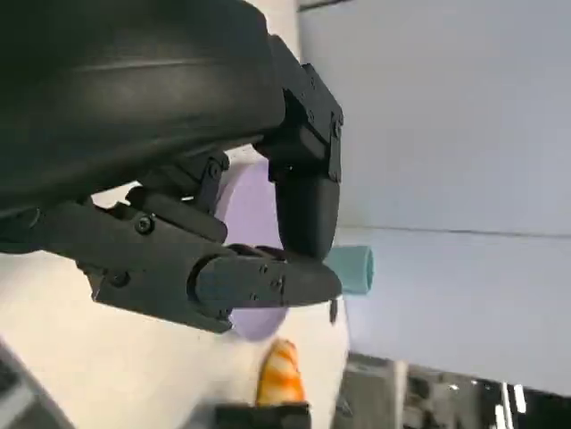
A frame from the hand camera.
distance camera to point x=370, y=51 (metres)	0.541
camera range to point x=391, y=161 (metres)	0.612
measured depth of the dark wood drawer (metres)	not in view
